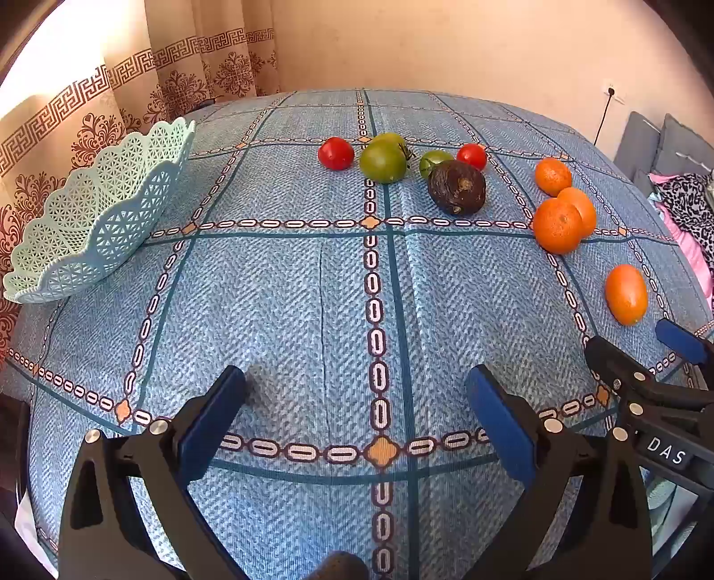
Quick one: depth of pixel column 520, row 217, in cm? 17.8 centimeters.
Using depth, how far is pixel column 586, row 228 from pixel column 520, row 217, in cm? 5.8 centimeters.
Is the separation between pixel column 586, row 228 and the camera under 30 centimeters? Yes.
